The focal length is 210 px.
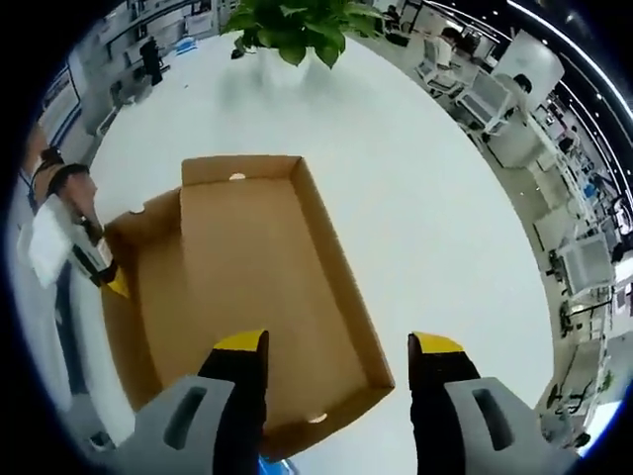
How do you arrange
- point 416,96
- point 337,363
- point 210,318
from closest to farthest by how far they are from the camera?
1. point 210,318
2. point 337,363
3. point 416,96

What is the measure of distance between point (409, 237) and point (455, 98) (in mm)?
2194

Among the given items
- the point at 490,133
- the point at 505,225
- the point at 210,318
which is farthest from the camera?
the point at 490,133

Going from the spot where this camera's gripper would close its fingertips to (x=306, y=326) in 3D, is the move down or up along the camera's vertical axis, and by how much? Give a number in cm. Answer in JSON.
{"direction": "down", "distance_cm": 3.3}

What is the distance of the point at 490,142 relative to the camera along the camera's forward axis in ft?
5.802

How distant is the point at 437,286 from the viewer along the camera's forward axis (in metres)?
0.302

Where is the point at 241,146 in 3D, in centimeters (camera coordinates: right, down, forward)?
(-16.7, -17.8, 34.1)

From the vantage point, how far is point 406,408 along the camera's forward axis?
0.224 meters

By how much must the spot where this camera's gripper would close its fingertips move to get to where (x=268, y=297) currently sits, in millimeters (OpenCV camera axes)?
(-73, 1, 71)

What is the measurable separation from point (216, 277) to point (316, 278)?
0.359 feet

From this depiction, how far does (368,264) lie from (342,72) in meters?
0.632

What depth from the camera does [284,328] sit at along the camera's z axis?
0.193 m

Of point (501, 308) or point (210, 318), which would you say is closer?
point (210, 318)

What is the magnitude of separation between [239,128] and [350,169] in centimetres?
25.0

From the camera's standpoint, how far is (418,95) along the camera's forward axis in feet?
1.804

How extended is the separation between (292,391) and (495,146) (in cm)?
287.4

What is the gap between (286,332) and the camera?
19.2 centimetres

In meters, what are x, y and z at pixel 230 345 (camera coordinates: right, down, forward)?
(-0.048, 0.051, 0.084)

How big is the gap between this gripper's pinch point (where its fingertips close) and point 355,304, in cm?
8.8

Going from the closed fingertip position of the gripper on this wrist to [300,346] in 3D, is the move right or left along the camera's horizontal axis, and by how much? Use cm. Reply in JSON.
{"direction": "left", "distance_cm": 4.2}

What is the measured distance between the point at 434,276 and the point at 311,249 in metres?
0.209

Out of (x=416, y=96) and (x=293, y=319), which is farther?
(x=416, y=96)

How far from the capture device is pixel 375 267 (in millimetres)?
297

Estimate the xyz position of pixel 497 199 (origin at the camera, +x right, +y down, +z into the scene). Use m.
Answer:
(0.447, -0.112, 0.420)

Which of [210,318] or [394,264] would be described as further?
[394,264]

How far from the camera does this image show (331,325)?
21.5cm

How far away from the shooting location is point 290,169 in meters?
0.258
